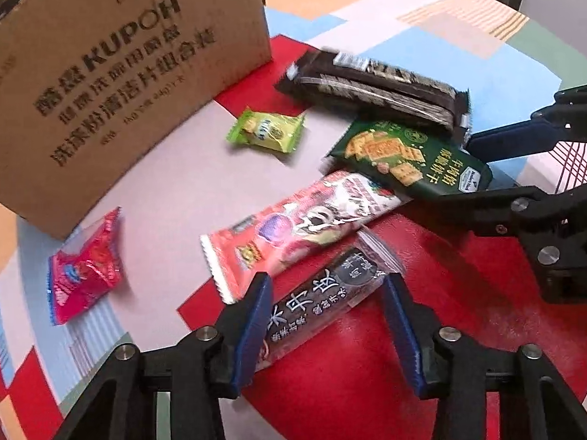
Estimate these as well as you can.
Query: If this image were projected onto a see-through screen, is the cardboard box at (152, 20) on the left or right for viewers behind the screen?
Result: right
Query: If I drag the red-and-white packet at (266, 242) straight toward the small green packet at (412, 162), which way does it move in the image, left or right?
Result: right
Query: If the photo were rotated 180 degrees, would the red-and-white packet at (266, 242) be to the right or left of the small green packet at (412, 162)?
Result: right
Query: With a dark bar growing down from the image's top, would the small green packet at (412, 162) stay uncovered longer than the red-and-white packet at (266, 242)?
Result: no
